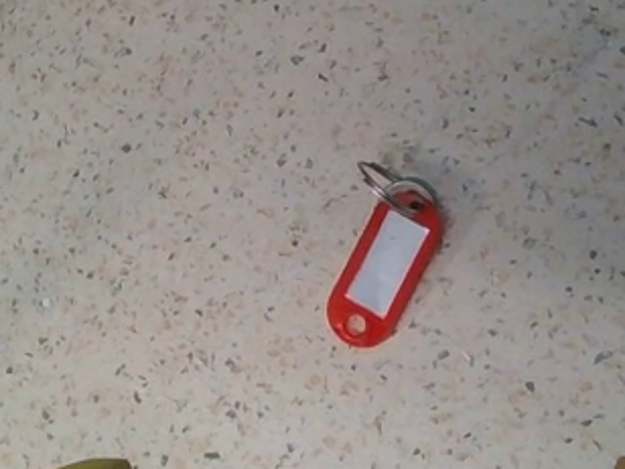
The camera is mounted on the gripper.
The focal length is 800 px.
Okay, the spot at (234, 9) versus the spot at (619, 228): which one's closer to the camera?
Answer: the spot at (619, 228)
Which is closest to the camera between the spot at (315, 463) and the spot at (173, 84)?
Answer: the spot at (315, 463)
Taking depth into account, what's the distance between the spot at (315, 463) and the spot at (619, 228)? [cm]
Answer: 11.2 cm
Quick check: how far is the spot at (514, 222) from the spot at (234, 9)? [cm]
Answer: 12.4 cm
